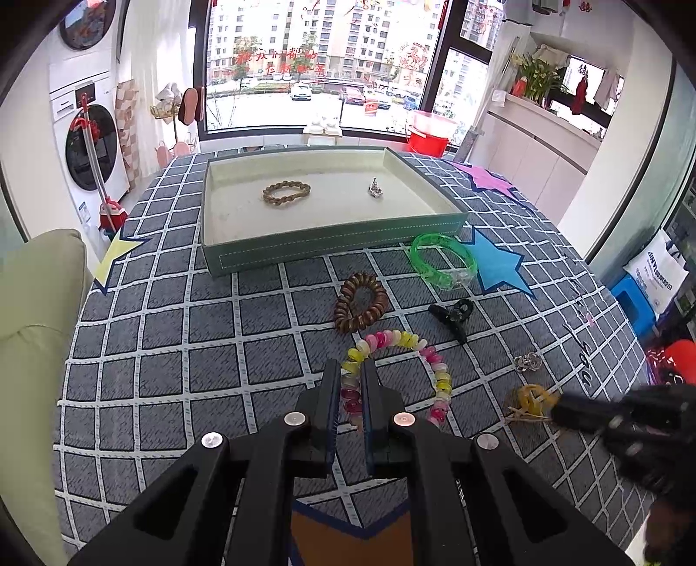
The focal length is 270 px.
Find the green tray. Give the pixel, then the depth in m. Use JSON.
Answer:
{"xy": [331, 250], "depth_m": 0.252}

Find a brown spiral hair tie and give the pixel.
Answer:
(361, 303)

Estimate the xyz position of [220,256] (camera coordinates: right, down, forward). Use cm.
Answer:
(-10.7, -3.4, 20.1)

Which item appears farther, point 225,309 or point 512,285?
point 512,285

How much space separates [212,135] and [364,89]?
1.206m

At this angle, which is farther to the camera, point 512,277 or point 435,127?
point 435,127

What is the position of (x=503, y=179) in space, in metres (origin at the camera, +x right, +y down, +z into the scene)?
(0.385, -0.301, 0.553)

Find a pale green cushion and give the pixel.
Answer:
(31, 331)

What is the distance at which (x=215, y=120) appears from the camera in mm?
1523

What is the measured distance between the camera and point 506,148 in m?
1.542

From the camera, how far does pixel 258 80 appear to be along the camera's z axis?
4.531ft

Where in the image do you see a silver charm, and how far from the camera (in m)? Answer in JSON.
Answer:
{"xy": [527, 362], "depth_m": 0.205}

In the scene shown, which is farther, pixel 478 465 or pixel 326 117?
pixel 326 117

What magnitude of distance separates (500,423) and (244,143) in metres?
2.174

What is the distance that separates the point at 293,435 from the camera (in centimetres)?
7.4

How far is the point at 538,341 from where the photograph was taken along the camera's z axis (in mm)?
225

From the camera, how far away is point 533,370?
0.201m

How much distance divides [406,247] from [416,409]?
17.4cm

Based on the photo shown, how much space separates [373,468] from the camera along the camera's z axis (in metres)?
0.068

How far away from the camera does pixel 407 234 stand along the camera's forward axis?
0.277 m

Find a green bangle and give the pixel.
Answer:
(442, 261)

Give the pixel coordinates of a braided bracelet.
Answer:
(286, 194)

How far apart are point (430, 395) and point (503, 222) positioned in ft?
1.106
